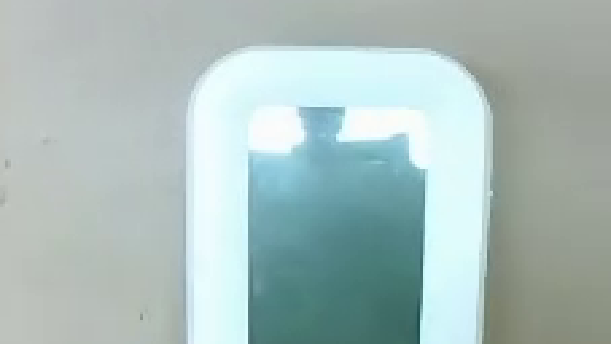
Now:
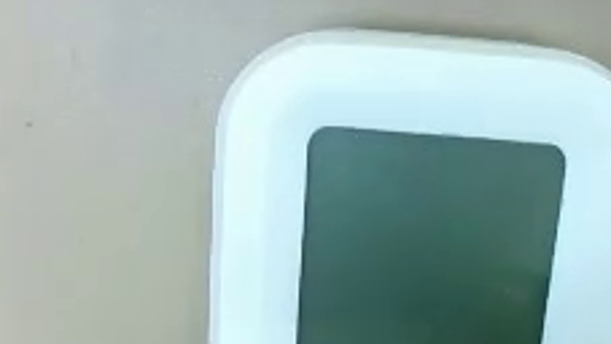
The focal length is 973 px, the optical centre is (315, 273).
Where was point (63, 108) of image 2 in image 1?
[72, 127]
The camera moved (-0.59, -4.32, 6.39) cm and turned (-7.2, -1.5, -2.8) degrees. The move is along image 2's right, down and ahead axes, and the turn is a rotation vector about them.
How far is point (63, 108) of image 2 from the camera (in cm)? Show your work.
Match in image 1: (72, 127)
Lens distortion: too large to triangulate
Estimated depth: about 20.0 cm
